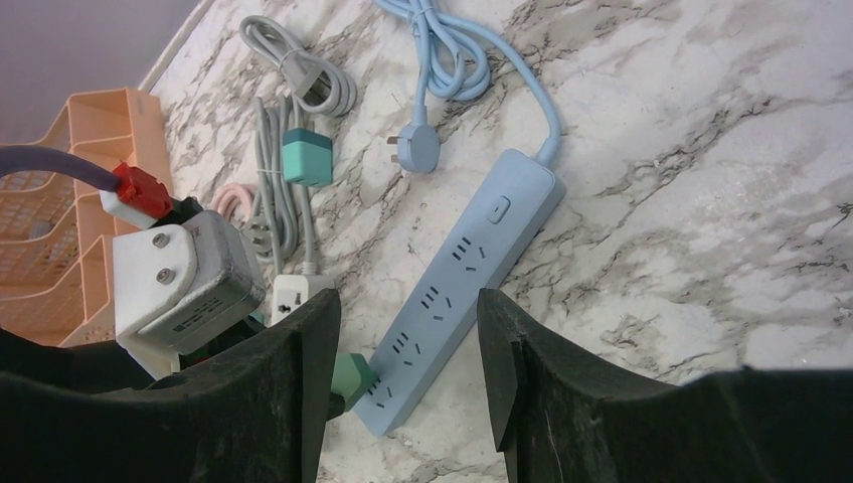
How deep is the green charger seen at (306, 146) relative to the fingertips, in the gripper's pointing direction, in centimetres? 23.6cm
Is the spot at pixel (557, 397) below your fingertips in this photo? yes
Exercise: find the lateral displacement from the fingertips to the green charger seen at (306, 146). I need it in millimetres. left 101mm
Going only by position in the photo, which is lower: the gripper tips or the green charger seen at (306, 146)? the gripper tips
